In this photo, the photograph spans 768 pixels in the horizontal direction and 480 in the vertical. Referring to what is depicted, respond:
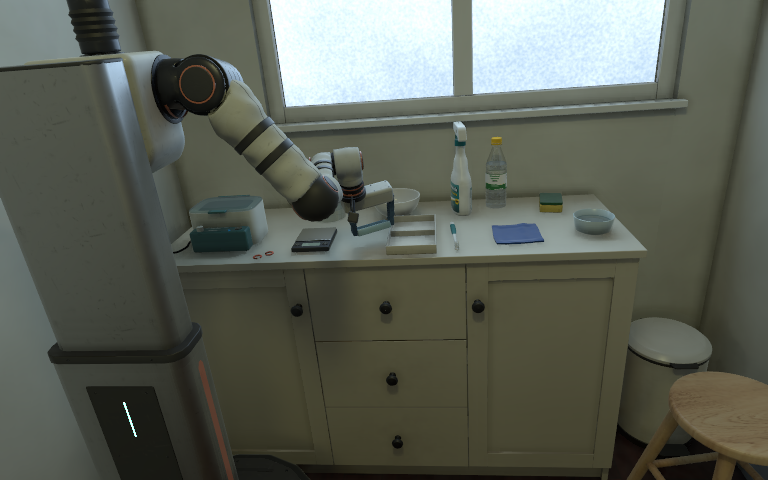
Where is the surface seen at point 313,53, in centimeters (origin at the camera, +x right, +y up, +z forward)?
(-22.3, 59.1, 157.9)

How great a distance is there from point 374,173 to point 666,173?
930 millimetres

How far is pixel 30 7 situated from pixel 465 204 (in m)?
1.178

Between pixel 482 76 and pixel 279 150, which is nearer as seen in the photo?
pixel 279 150

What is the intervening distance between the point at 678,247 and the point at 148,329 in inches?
63.87

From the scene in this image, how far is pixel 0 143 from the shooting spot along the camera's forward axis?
71.3 centimetres

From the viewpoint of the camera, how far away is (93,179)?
2.373 ft

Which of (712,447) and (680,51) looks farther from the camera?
(680,51)

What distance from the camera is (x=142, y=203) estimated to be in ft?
2.472

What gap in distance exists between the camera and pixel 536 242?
4.256 ft

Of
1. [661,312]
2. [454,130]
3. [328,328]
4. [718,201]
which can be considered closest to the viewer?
[328,328]

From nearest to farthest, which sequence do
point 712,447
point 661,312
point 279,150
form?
point 279,150 < point 712,447 < point 661,312

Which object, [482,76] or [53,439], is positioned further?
[482,76]

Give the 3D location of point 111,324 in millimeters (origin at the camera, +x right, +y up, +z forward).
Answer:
(-451, -140, 824)

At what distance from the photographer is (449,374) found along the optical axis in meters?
1.418

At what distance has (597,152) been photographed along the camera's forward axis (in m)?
1.572

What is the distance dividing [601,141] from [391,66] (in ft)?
2.292

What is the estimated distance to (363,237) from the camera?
142.2 cm

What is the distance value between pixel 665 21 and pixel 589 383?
106.1 centimetres

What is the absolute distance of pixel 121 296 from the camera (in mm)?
800

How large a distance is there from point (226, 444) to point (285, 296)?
46.3cm

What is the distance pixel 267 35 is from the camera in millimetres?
1542

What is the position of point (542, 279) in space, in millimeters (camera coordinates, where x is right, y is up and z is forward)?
(409, -102, 1285)
